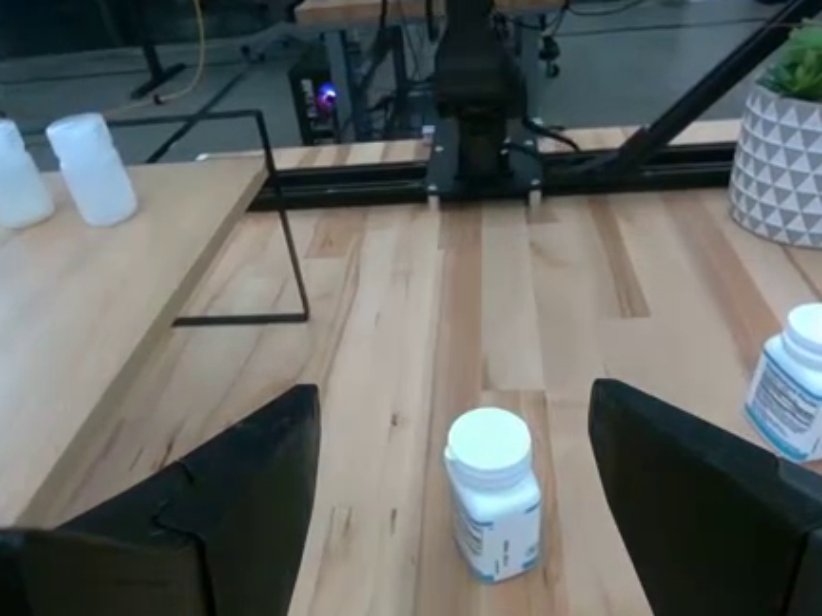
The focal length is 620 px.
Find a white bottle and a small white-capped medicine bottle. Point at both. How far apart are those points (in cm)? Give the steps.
White bottle: pixel (497, 497), depth ~ 28.8 cm
Small white-capped medicine bottle: pixel (6, 175), depth ~ 37.3 cm
Gap in the image plane ~ 33.1 cm
Depth gap = 37.3 - 28.8 = 8.5 cm
Distance = sqrt(gap in the image plane**2 + depth gap**2) = sqrt(33.1**2 + 8.5**2) = 34.2 cm
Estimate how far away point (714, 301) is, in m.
0.490
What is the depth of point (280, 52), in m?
4.287
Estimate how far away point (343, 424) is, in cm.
42.4
